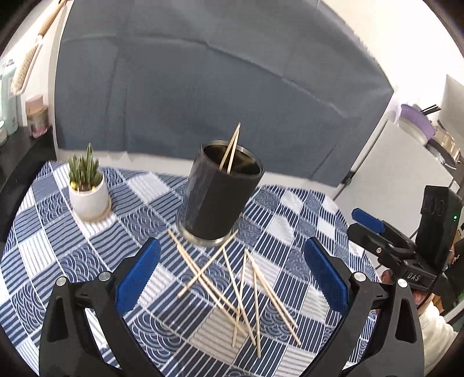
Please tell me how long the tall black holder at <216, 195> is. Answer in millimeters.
195 millimeters.
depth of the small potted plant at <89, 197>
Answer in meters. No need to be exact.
0.22 meters.
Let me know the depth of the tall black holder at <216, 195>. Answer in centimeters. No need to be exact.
25 centimeters.
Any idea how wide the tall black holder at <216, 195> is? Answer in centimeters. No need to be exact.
10 centimeters.
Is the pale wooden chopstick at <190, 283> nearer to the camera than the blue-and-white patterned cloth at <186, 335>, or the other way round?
The blue-and-white patterned cloth.
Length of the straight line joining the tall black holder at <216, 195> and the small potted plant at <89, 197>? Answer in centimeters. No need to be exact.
21 centimeters.
